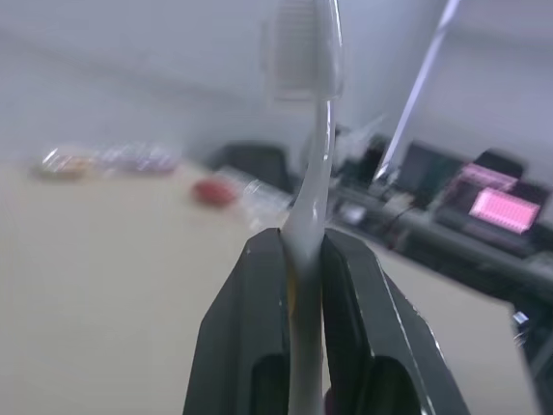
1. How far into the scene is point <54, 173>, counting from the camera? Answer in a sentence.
It's roughly 60.9 cm from the lens.
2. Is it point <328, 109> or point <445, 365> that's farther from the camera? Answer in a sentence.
Point <328, 109> is further away.
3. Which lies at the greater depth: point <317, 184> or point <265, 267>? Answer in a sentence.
Point <317, 184> sits farther back.
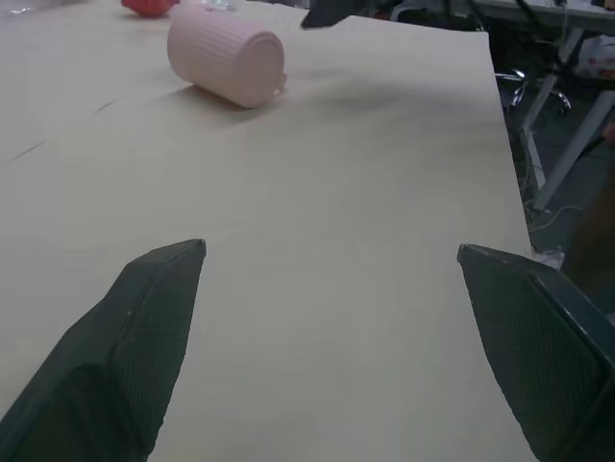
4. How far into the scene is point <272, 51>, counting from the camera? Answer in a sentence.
It's roughly 34.1 cm from the lens.
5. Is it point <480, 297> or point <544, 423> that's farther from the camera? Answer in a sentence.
Point <480, 297> is further away.
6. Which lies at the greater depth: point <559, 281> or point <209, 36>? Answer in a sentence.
Point <209, 36> sits farther back.
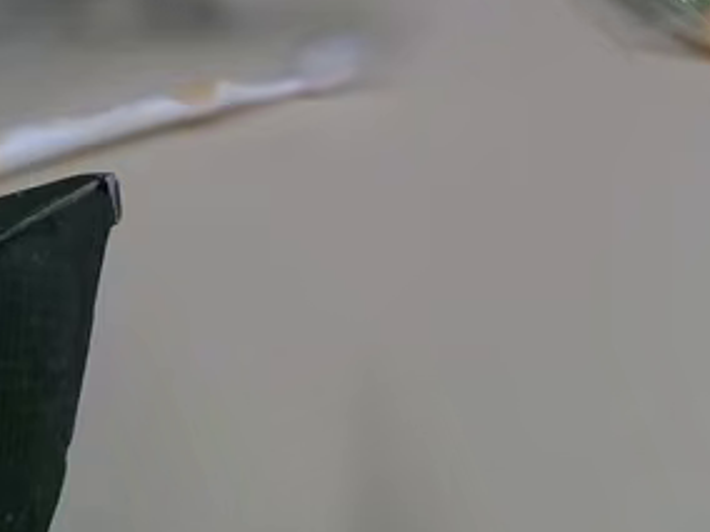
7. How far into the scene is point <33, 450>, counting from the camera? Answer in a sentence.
It's roughly 8.2 cm from the lens.
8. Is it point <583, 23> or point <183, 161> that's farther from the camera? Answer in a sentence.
Point <583, 23> is further away.
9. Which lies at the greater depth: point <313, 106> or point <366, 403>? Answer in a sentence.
Point <313, 106> sits farther back.
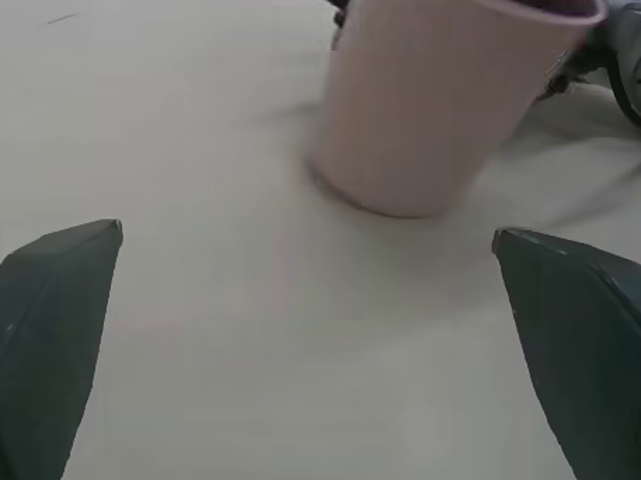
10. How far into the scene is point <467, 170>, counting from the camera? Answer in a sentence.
It's roughly 21.2 cm from the lens.
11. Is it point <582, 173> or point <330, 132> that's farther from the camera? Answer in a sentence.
Point <582, 173> is further away.
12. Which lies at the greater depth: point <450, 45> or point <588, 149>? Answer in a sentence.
Point <588, 149> sits farther back.
